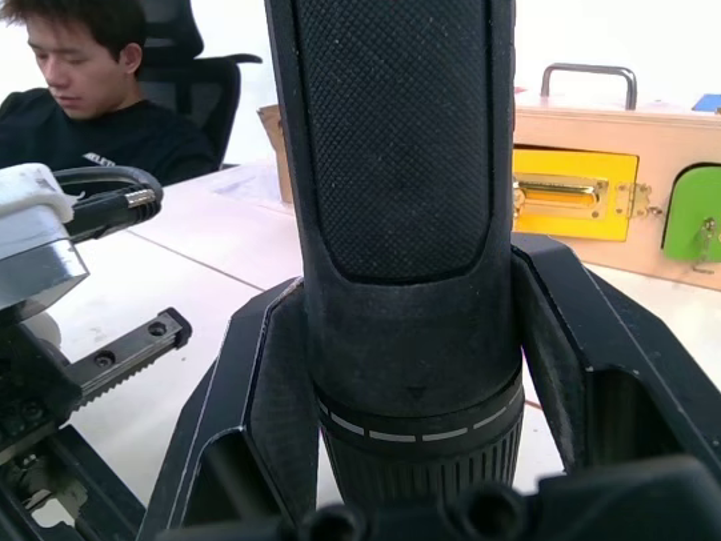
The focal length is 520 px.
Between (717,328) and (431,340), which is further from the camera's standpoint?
(717,328)

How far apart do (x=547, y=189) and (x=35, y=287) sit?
1.239 feet

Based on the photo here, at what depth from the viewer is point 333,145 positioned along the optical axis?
6.8 centimetres

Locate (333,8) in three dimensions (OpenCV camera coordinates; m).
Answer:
(-0.003, -0.031, 0.061)

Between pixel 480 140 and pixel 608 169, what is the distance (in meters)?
0.357

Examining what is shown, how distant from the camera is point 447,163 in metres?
0.068

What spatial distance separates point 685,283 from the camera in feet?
1.249

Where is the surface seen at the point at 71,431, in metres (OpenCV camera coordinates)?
(-0.073, 0.041, 0.131)

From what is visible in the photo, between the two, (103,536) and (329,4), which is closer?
(329,4)

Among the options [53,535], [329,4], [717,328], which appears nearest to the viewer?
[329,4]

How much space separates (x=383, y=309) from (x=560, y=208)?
36.7 cm

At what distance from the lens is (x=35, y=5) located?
2.676 ft

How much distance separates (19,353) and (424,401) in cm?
10.0

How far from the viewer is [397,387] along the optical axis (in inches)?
3.18

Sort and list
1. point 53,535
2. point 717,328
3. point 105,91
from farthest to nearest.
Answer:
point 105,91, point 717,328, point 53,535

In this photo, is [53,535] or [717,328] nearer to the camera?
[53,535]

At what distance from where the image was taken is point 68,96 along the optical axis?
0.901 meters

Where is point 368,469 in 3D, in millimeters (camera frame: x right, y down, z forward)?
(1, 33, 89)

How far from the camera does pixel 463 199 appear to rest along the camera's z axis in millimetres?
70

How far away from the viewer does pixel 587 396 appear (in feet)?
0.201

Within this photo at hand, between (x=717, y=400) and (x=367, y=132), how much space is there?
5.1 centimetres

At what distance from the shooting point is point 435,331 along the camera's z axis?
3.02 inches

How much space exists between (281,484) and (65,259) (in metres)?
0.065
